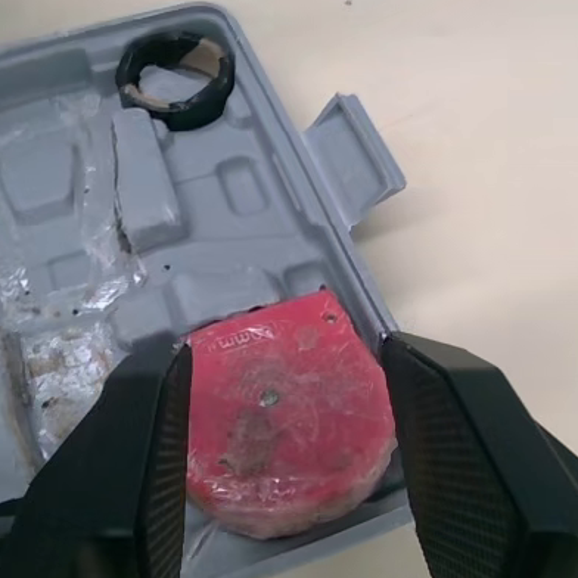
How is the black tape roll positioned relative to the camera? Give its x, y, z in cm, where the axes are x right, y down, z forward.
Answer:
[-2.2, -10.1, 23.3]
